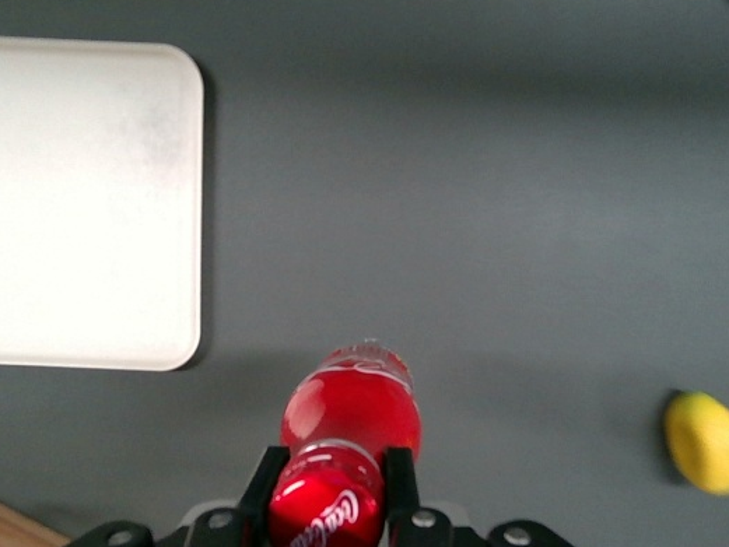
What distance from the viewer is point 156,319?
45.9 centimetres

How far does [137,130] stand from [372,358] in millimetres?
343

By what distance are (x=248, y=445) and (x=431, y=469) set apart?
0.537ft

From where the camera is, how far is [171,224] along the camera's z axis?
0.455 meters

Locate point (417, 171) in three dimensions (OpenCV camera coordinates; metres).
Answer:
(0.045, -0.086, 0.459)

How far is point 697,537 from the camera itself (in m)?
0.485

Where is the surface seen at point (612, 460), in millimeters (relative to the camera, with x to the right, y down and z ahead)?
(223, 169, 478)

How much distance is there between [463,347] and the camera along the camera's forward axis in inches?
18.45

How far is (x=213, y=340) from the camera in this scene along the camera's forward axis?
46.2 cm

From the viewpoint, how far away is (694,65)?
0.461 m

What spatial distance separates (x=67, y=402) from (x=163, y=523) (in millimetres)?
136

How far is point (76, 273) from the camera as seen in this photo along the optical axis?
0.454 m

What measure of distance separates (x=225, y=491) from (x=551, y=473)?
0.958 ft

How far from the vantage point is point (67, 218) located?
45.2 cm

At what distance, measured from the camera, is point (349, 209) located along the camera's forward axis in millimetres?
459

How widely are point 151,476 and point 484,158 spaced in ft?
1.312

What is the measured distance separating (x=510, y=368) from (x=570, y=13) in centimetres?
30.5

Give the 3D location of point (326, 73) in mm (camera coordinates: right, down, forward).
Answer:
(-31, -166, 452)
